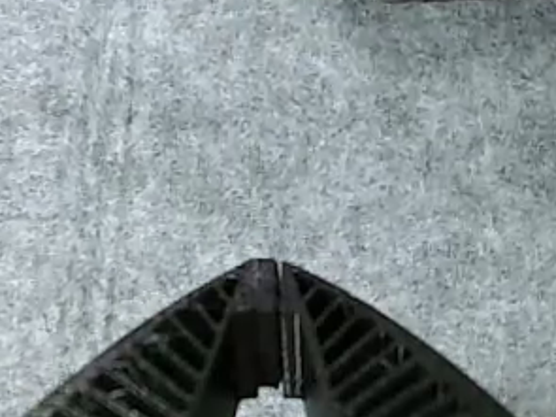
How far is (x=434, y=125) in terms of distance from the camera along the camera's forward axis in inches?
8.24

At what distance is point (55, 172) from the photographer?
0.23 metres

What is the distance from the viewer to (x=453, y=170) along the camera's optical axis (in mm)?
210

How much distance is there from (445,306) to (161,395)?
126 mm

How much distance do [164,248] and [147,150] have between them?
26 millimetres

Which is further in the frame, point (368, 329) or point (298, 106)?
point (298, 106)

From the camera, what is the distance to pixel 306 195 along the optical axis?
8.50 inches

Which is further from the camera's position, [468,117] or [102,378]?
[468,117]

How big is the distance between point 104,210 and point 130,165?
14 mm

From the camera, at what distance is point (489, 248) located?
21.1cm

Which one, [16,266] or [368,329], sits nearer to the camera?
[368,329]

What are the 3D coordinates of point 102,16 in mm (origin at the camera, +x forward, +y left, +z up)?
(218, 45, 49)

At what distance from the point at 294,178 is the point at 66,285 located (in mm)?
67

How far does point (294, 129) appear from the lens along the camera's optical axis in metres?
0.21

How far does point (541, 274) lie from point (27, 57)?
14.2 centimetres

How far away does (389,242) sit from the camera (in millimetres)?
214

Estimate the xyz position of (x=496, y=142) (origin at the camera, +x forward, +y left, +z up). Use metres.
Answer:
(0.208, -0.054, 0.016)

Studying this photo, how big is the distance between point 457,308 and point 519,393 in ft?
0.08

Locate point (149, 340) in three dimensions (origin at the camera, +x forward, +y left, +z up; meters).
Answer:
(0.110, 0.016, -0.017)

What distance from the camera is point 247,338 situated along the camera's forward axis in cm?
11.9

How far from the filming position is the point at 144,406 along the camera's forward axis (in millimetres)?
98
